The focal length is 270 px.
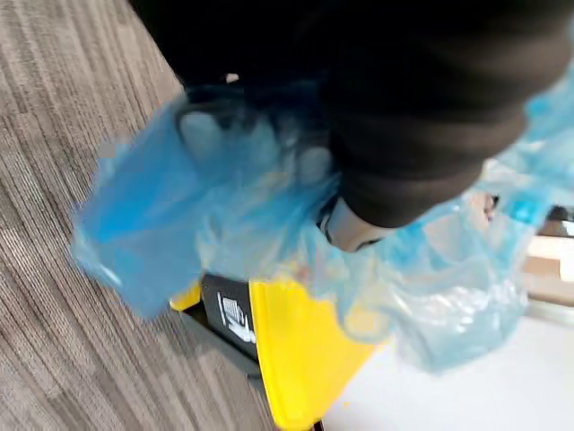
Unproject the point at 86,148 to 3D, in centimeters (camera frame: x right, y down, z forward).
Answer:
(-40.8, -14.6, 53.3)

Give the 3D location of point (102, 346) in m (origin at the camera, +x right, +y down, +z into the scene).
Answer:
(-0.415, 0.264, 0.587)

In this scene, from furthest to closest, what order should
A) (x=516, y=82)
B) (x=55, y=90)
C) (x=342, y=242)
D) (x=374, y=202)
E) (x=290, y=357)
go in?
1. (x=55, y=90)
2. (x=290, y=357)
3. (x=342, y=242)
4. (x=374, y=202)
5. (x=516, y=82)

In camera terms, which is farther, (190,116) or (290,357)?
(290,357)

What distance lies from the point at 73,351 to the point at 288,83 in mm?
710

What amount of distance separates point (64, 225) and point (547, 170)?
683 mm

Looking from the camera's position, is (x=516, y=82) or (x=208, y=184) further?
(x=208, y=184)

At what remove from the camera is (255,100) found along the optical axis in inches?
3.51

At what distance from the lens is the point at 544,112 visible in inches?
4.24

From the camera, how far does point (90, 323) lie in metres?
0.56

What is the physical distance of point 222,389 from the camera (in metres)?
0.85

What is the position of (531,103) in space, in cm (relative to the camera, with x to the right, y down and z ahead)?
(9.1, -4.6, 10.5)

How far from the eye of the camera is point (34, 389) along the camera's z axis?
50.5 centimetres

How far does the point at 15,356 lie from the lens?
482 millimetres

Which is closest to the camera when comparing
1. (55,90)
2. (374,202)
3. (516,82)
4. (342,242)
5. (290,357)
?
(516,82)

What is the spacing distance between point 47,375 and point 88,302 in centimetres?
14.8

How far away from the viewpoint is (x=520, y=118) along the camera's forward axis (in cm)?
5.7

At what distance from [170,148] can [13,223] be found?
57.3 centimetres

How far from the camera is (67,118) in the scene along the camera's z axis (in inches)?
19.99

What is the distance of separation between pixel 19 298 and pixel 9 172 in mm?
221

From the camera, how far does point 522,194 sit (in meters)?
0.14

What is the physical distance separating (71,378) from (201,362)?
309 millimetres

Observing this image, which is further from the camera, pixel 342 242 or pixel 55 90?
pixel 55 90
